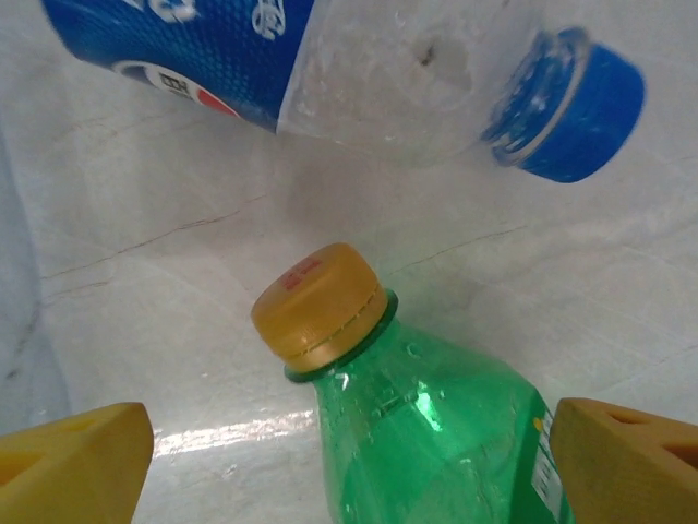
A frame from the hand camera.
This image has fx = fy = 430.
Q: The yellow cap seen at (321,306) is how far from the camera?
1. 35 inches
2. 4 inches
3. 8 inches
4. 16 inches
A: 2. 4 inches
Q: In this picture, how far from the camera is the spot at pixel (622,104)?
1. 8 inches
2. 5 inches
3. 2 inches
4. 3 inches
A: 4. 3 inches
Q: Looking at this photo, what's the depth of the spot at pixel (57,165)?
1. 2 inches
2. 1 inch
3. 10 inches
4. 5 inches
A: 4. 5 inches
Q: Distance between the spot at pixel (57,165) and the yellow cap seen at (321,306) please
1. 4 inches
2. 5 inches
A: 1. 4 inches
